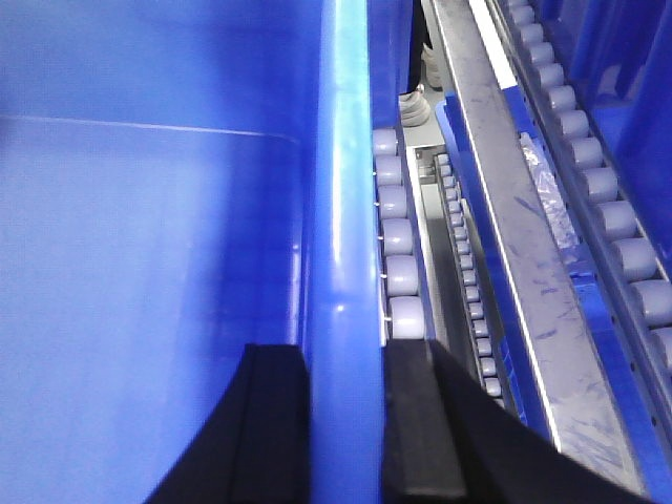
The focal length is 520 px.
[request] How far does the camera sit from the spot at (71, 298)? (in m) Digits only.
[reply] 0.278
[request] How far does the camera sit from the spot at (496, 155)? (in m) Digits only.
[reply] 0.398
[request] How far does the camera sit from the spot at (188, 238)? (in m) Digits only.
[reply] 0.295
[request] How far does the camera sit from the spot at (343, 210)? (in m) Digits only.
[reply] 0.126
